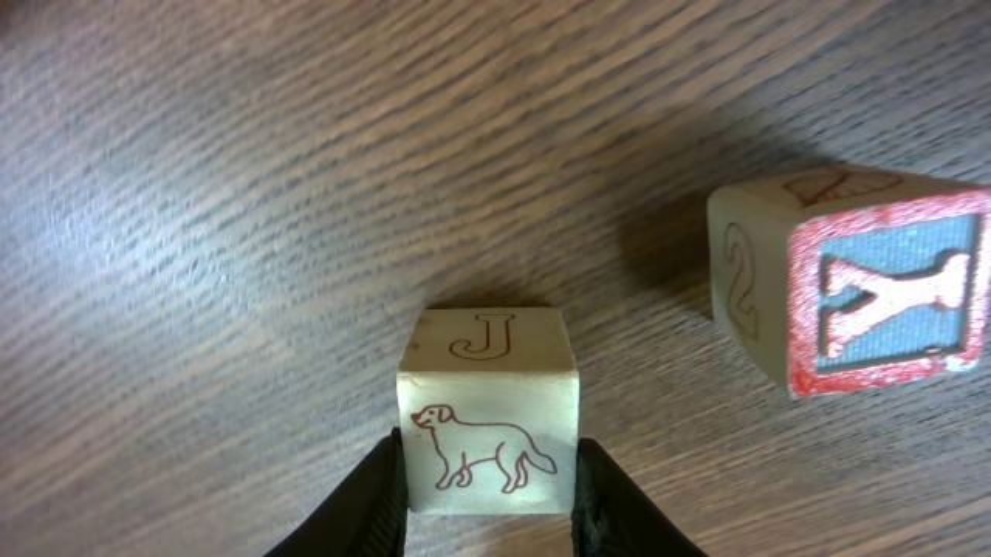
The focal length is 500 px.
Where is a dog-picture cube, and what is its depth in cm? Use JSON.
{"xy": [486, 381], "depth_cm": 8.5}
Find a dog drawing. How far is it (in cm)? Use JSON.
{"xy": [507, 441], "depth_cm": 8.8}
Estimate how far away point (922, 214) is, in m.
0.070
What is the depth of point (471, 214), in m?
0.102
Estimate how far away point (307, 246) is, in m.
0.105
